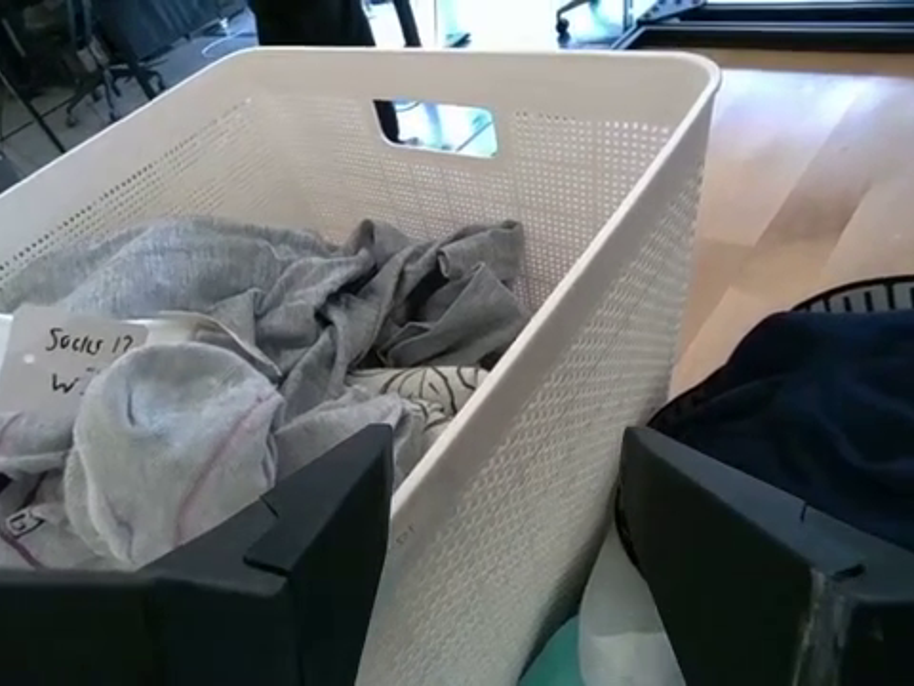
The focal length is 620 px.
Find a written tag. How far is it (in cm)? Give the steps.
Position in the image: (65, 345)
Edges: (61, 413), (80, 315)
Apparent size = √((80 - 61)² + (413 - 315)²) = 100 px
Real size ≈ 3.4 cm
Depth = focal length × real size / apparent size = 620 × 3.4 / 100 = 21.1 cm
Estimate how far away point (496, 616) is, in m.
0.199
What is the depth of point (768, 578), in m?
0.062
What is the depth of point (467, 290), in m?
0.295
